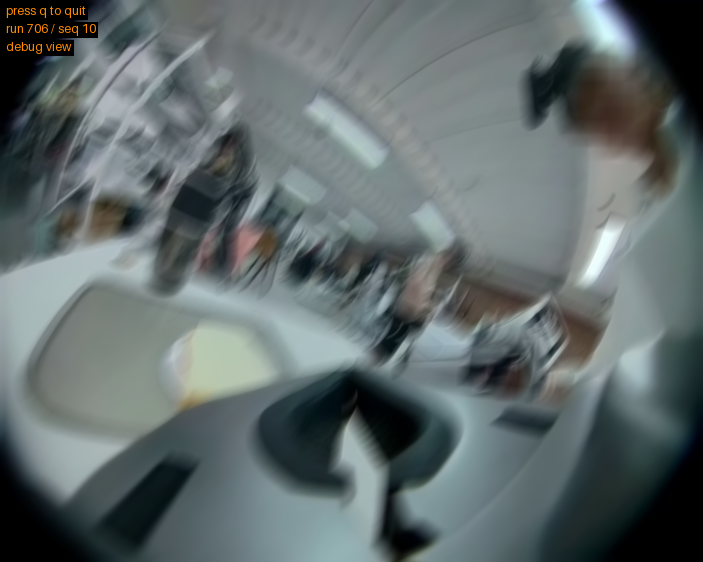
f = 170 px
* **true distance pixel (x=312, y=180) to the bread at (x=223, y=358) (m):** 5.19
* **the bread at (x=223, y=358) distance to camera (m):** 0.21
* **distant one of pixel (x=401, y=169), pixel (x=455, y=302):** pixel (x=455, y=302)
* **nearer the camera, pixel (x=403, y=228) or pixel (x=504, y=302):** pixel (x=504, y=302)
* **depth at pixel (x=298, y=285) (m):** 4.33
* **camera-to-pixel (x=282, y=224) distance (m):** 4.62
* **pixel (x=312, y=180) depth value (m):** 4.30
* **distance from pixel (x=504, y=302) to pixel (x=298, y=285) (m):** 4.85
